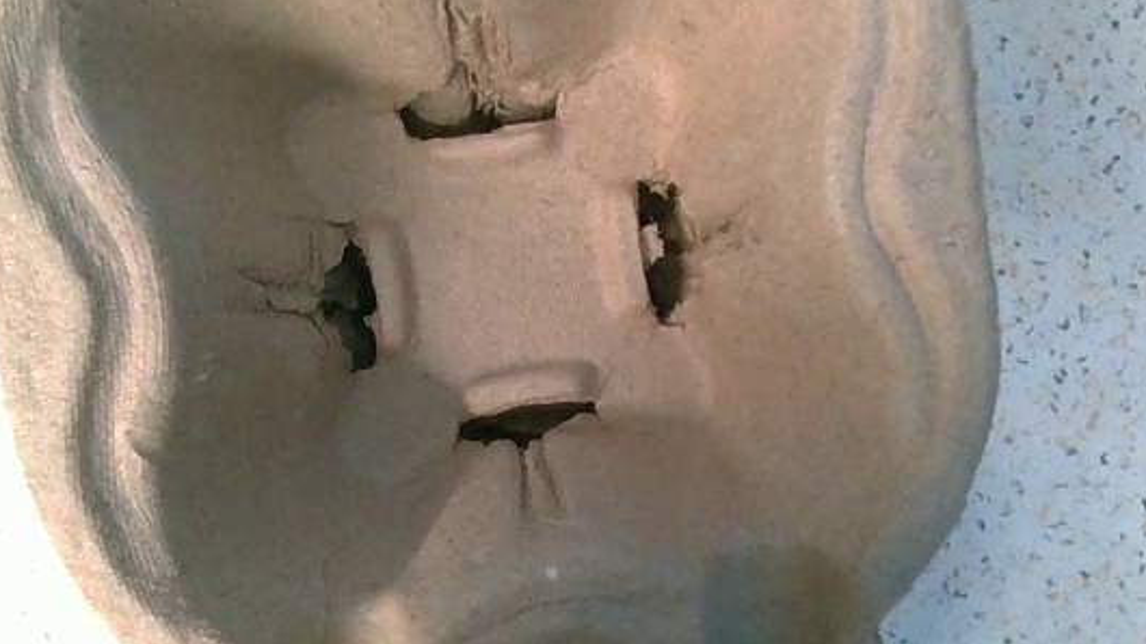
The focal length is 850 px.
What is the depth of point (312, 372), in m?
0.104
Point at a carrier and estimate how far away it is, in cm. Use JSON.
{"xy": [526, 318], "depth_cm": 11.8}
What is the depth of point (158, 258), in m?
0.089
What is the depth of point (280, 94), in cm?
10.5
